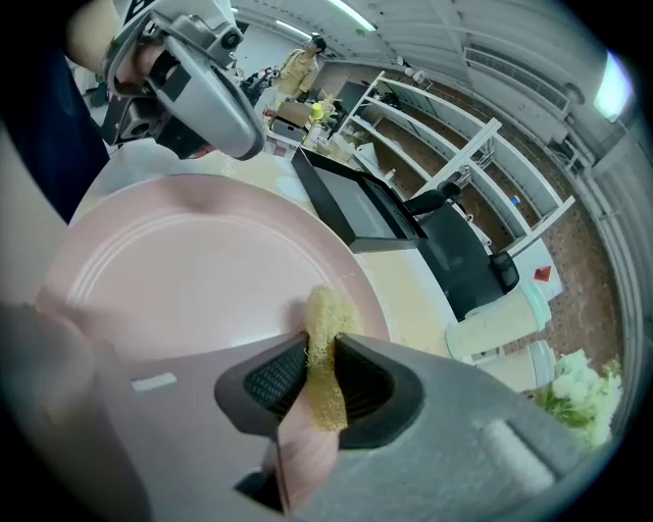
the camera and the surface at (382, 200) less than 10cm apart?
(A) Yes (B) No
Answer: B
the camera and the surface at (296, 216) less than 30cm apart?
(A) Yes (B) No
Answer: A
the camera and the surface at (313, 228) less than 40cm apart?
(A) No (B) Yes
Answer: B
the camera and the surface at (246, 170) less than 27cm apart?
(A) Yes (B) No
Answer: A
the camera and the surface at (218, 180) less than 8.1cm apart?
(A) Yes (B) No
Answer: B
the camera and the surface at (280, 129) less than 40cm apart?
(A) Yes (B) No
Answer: B
